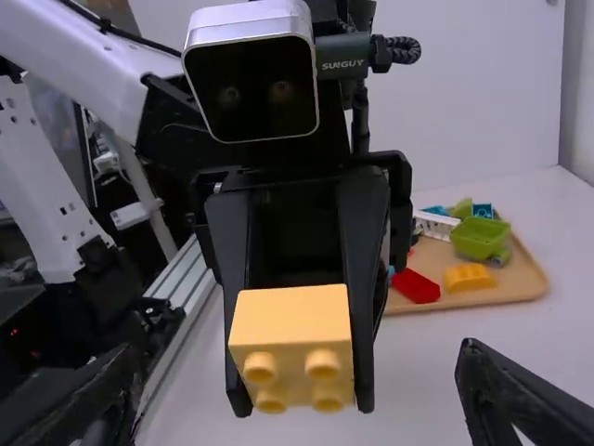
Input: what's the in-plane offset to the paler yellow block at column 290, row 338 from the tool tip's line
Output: 0.3 centimeters left, 0.6 centimeters up
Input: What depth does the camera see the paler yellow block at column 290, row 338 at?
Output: 9.3 centimeters
